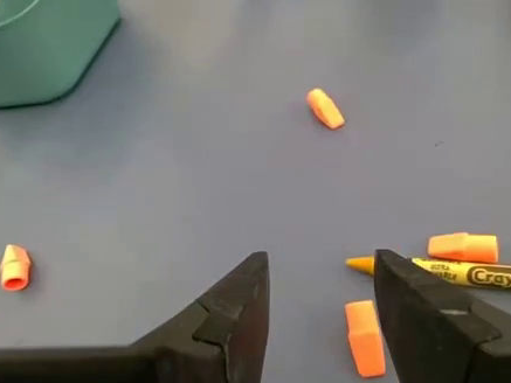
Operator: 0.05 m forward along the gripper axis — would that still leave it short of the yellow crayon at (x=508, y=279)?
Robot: no
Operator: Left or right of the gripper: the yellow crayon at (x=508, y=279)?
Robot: right
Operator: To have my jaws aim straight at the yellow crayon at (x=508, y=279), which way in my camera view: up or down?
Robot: Down, as the camera sees it.
